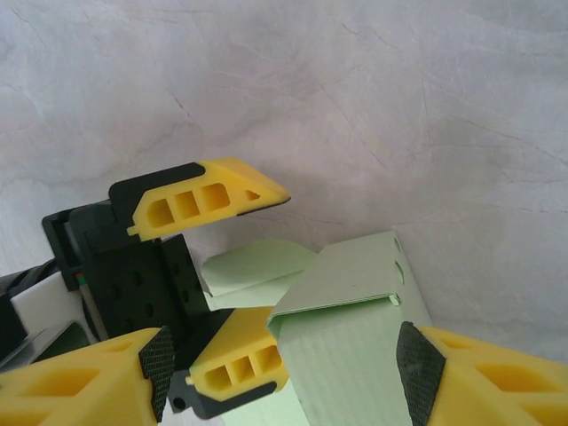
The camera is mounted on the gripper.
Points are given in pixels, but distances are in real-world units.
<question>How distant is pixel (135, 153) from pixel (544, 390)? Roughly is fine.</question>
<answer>The distance is about 0.27 meters.</answer>
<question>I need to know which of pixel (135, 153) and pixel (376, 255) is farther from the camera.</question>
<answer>Pixel (135, 153).</answer>
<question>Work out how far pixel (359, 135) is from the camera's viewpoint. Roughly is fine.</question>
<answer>0.19 meters from the camera.</answer>
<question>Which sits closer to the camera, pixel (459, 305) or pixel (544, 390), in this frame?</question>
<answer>I'd say pixel (544, 390).</answer>
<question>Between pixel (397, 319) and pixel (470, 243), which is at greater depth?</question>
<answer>That's pixel (470, 243).</answer>
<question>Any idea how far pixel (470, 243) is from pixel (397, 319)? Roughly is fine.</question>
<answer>Close to 0.11 meters.</answer>
